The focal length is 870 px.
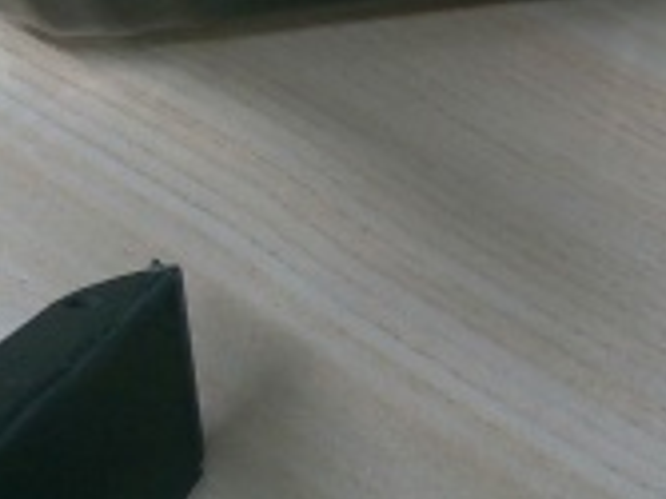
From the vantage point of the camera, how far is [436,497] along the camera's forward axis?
9.6cm

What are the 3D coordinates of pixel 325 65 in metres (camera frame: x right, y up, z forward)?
(-0.001, 0.026, 0.126)

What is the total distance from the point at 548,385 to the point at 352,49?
57mm

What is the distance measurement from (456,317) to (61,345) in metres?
0.048

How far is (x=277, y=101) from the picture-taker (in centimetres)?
12.5

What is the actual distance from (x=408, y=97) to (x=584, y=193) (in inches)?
1.12

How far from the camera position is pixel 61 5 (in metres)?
0.124

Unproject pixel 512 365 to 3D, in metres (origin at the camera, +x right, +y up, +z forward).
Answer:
(0.021, -0.014, 0.101)

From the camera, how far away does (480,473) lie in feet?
0.316

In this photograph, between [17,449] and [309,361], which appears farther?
[309,361]

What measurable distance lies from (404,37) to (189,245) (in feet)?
0.138

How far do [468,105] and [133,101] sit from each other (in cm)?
4.7

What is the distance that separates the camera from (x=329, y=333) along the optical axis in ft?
0.354

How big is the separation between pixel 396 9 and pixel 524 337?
0.177ft

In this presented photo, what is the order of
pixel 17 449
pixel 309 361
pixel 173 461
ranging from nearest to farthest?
pixel 17 449
pixel 173 461
pixel 309 361

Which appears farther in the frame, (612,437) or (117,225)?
(117,225)

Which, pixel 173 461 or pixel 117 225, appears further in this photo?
pixel 117 225

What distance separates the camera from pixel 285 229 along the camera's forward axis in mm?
116

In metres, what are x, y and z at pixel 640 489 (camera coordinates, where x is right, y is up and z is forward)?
(0.034, -0.027, 0.092)

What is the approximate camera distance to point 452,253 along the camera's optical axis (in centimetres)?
10.9

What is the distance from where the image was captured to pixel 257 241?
11.6 cm

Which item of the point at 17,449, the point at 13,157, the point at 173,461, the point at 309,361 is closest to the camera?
the point at 17,449

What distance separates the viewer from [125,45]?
0.134 m
